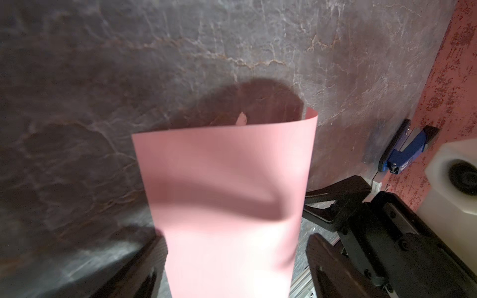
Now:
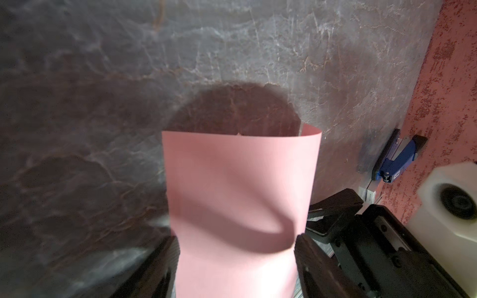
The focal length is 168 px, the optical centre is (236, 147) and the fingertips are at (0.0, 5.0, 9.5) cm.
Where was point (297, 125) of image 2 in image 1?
[301, 107]
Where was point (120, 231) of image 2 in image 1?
[123, 203]
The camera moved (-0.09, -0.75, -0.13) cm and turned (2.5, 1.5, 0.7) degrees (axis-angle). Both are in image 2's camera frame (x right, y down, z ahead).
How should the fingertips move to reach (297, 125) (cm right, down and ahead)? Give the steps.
Match in image 1: (301, 107)
Lens distortion: small, but non-square pixels can throw off triangulation
Estimated depth ~ 14.7 cm
Right of the camera = (x - centre x) * depth / focal length = (297 - 236) * 14.7 / 168 = 5.3 cm
Down from the camera = (y - centre y) * depth / focal length = (125 - 147) * 14.7 / 168 = -1.9 cm
From the fingertips = (right, down, depth) - fingertips = (5.3, -1.9, 14.7) - (0.0, 5.0, 9.5) = (5.3, -6.9, 5.2) cm
If I closed now, would that point be between the fingertips? no
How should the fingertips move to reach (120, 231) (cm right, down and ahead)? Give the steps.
Match in image 1: (123, 203)
Lens distortion: small, but non-square pixels can throw off triangulation
Estimated depth ~ 7.7 cm
Right of the camera ~ -5.4 cm
Down from the camera ~ 3.6 cm
From the fingertips = (right, down, depth) - fingertips = (-5.4, 3.6, 7.7) - (0.0, 5.0, 9.5) = (-5.4, -1.4, -1.8) cm
If I closed now, would that point be between the fingertips? no
